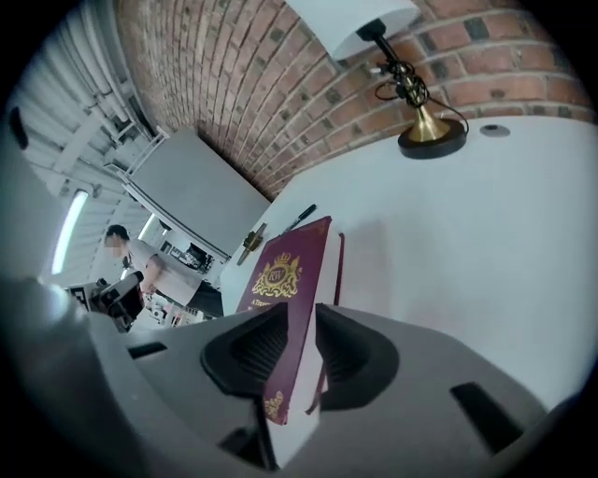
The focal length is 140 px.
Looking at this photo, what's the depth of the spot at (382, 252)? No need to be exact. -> 15 cm
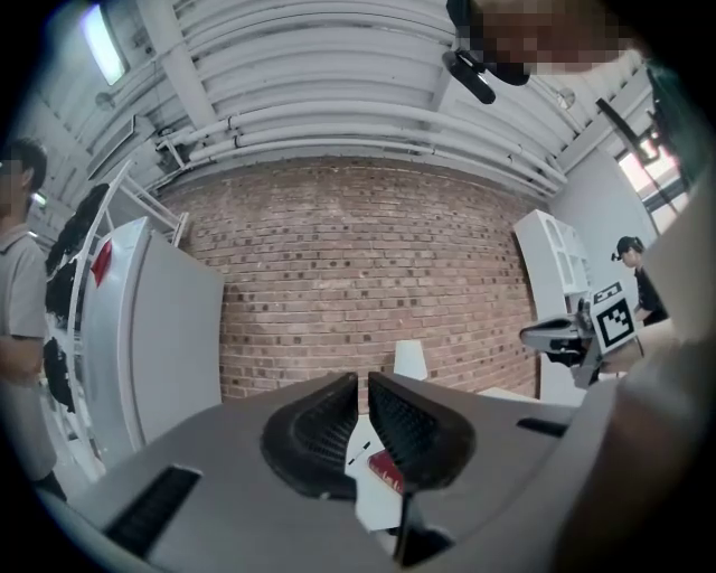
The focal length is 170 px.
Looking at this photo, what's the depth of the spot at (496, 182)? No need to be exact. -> 133 cm
